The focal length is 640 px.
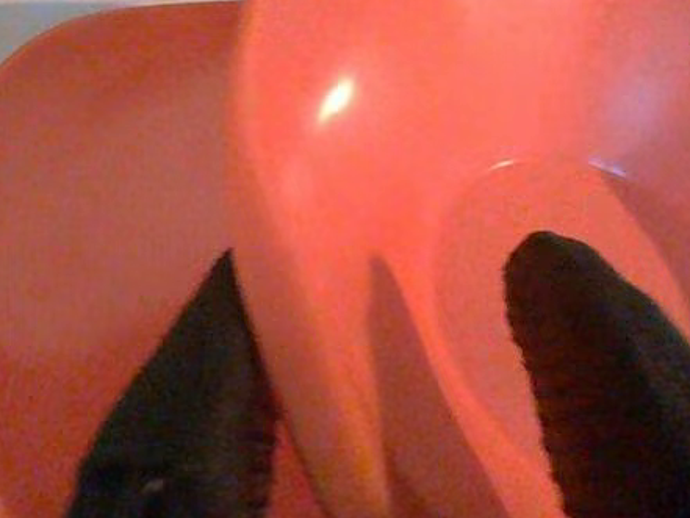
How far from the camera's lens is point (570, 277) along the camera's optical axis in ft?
0.28

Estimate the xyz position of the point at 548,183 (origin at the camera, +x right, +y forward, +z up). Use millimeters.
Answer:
(52, 164, 19)

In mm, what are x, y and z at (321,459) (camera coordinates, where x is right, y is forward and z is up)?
(-2, 66, -20)

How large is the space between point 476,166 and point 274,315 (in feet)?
0.33

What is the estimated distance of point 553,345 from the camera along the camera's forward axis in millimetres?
86

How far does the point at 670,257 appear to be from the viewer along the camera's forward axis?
6.46 inches

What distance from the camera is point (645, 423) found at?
0.07 metres

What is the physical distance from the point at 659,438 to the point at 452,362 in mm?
57

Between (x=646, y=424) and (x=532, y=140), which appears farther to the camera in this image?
(x=532, y=140)

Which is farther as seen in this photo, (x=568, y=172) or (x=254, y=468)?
(x=568, y=172)

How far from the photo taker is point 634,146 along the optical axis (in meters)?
0.17

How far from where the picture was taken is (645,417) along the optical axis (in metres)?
0.07

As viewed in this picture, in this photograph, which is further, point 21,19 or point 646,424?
point 21,19

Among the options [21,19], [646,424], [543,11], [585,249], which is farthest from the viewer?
[21,19]

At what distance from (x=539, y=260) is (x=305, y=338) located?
0.04 m

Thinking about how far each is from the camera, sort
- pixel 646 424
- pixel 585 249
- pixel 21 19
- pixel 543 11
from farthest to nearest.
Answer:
pixel 21 19 → pixel 543 11 → pixel 585 249 → pixel 646 424

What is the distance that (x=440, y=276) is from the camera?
13.3 centimetres

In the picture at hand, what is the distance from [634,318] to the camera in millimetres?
74

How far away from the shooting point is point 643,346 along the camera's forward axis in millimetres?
70

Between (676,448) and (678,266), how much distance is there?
0.381 ft

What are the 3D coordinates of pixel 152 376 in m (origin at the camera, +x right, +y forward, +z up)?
(-0.020, 0.067, -0.012)
